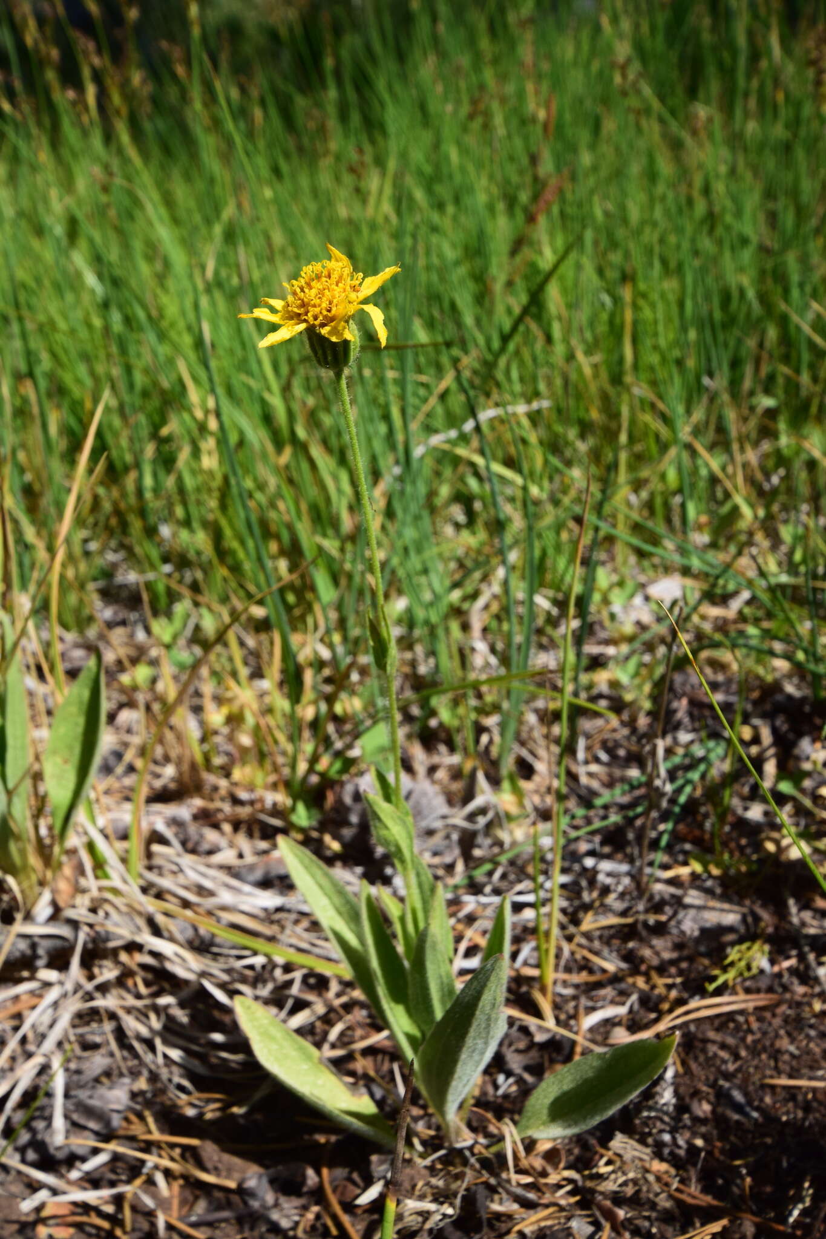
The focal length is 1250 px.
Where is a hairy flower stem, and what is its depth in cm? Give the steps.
Pixel: (379, 588)
Edge pixels: (342, 369), (397, 808)
Size in the image = sqrt((397 - 342)^2 + (808 - 369)^2) = 442 px
True size ≈ 10.0 cm
Depth = focal length * true size / size in the image = 1250 * 10.0 / 442 = 28.3 cm
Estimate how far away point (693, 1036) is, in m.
0.355
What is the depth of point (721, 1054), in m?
0.348
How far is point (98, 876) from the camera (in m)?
0.396
